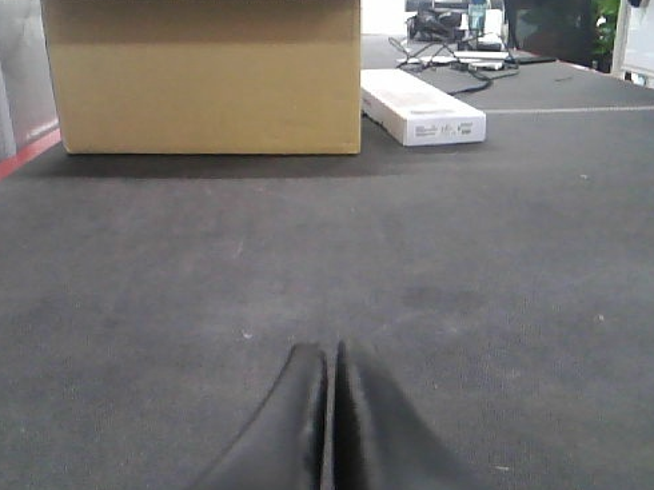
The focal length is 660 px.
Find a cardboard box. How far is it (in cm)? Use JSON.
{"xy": [203, 70], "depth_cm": 94.8}
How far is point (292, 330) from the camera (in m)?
0.503
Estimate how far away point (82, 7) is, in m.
0.909
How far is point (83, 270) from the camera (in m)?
0.612
